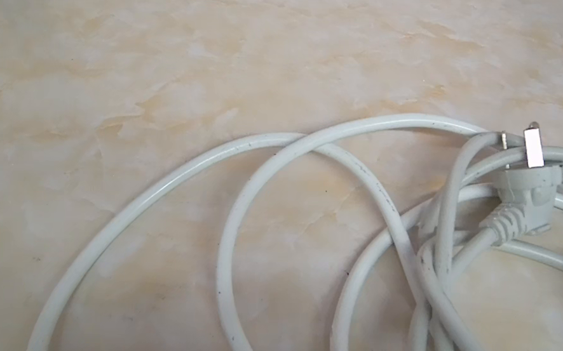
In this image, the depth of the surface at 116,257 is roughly 19cm.
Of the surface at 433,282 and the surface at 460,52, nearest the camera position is the surface at 433,282.
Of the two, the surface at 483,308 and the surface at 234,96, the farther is the surface at 234,96.
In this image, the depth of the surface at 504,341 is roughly 18cm.
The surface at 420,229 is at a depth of 19cm.
